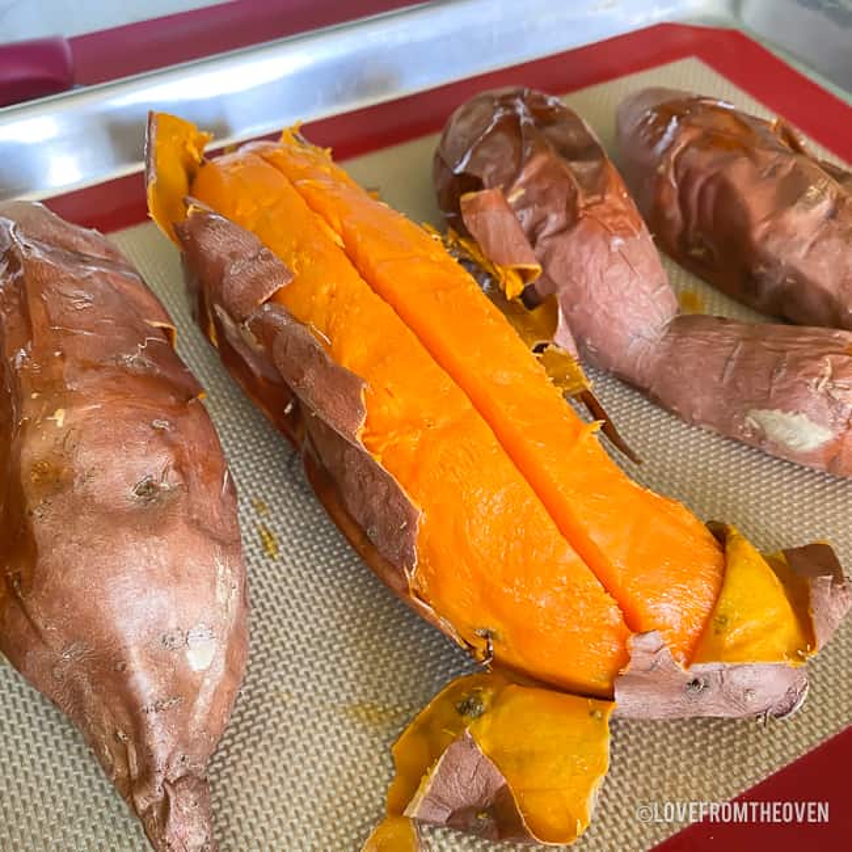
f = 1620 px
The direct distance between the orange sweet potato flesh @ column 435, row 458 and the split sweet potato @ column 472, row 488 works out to 1 cm.
